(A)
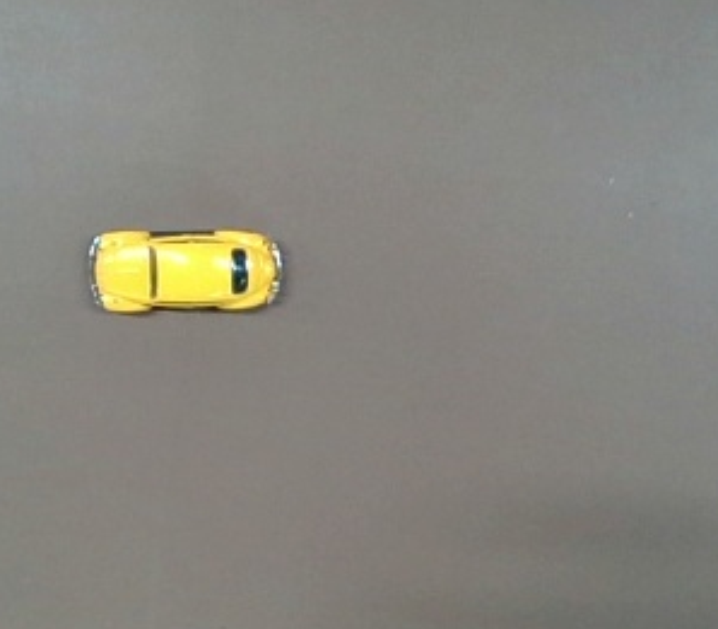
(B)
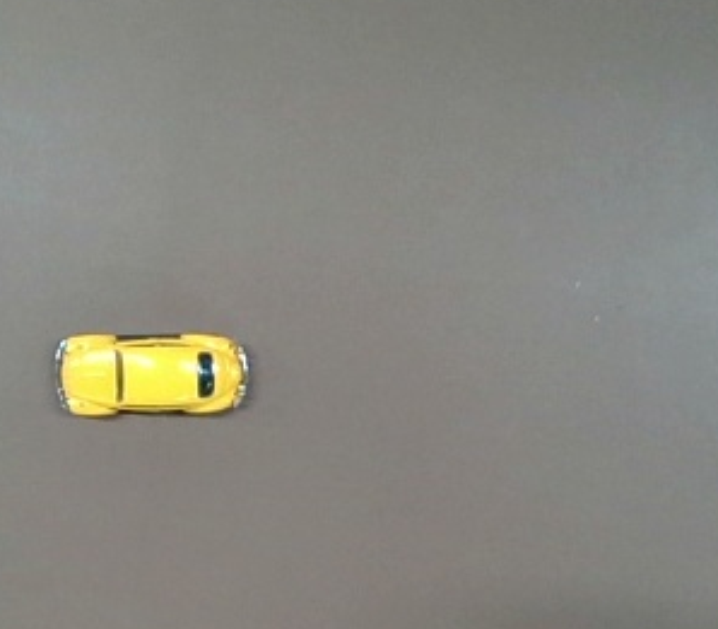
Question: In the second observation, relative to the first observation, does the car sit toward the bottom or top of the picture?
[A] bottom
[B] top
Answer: A

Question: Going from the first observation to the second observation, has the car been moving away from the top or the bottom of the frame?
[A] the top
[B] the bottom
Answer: A

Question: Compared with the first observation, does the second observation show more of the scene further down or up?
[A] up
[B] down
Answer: A

